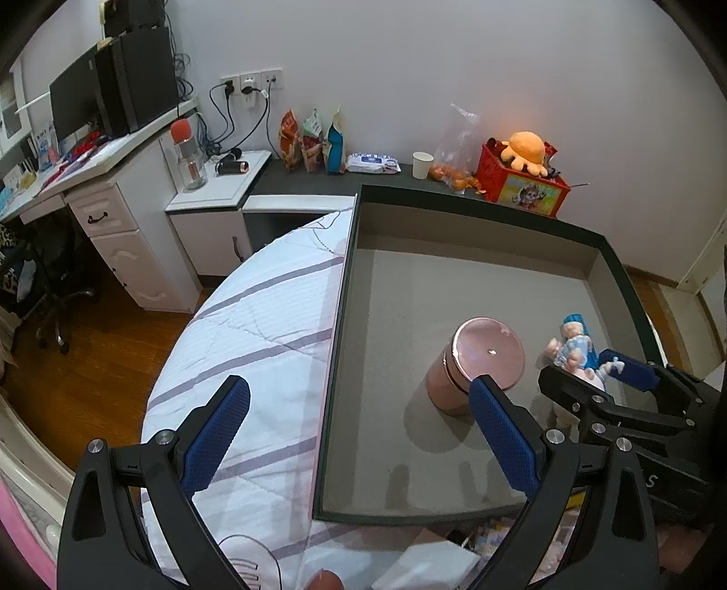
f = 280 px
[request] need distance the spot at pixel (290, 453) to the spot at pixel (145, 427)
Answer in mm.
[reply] 118mm
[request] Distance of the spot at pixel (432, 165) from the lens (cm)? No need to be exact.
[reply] 93cm
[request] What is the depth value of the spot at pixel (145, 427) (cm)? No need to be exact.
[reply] 15cm
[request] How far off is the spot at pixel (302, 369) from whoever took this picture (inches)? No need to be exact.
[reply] 7in
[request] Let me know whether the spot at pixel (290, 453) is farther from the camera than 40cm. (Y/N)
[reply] N
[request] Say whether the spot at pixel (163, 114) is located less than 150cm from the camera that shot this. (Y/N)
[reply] Y
